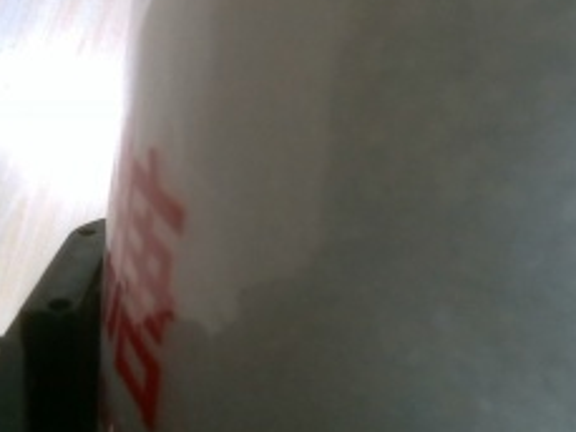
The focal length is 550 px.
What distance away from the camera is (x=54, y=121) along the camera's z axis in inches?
10.92

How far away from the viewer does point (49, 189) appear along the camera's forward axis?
11.49 inches

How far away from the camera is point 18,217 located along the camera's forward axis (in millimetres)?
269

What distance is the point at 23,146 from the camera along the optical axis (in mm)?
255

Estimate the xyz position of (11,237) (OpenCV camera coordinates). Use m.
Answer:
(-0.144, 0.011, 0.267)

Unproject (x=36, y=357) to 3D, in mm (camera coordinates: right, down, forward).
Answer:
(-37, 21, 77)

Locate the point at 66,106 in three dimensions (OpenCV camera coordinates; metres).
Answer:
(-0.121, -0.060, 0.285)

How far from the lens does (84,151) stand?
0.323 m

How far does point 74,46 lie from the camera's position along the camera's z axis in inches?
10.80

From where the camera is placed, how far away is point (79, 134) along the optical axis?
12.15 inches

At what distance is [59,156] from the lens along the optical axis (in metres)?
0.294

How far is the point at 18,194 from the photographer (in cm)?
26.2
